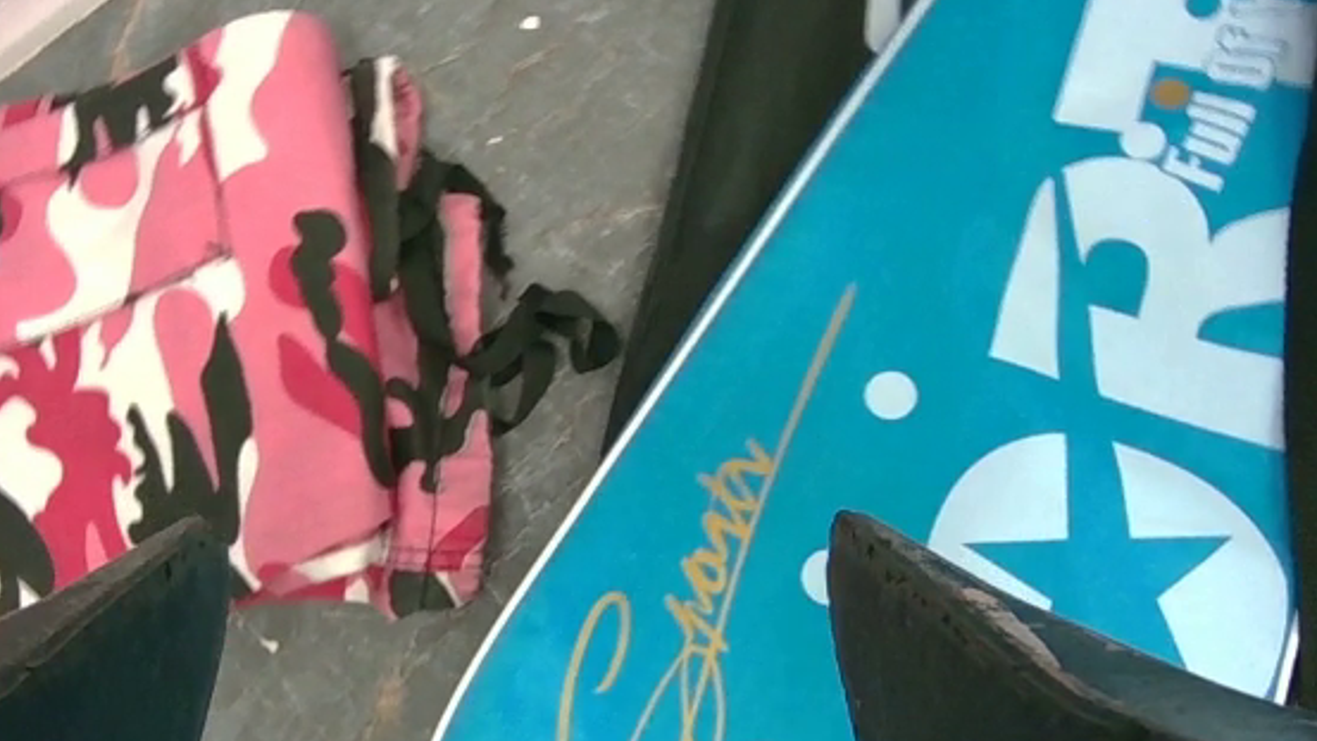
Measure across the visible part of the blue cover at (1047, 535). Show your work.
True span ≈ 20.7 cm
Edges: (707, 308), (1279, 690)
Span in pixels = sqrt((1279 - 707)^2 + (690 - 308)^2) = 688 px
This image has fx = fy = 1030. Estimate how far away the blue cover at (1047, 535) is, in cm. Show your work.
Depth = focal length * true span / span in pixels = 1030 * 20.7 / 688 = 31.0 cm
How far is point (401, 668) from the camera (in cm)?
41.3
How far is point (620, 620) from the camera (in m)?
0.340
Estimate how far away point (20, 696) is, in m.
0.089
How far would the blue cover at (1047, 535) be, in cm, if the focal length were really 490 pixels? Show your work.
Depth = focal length * true span / span in pixels = 490 * 20.7 / 688 = 14.7 cm
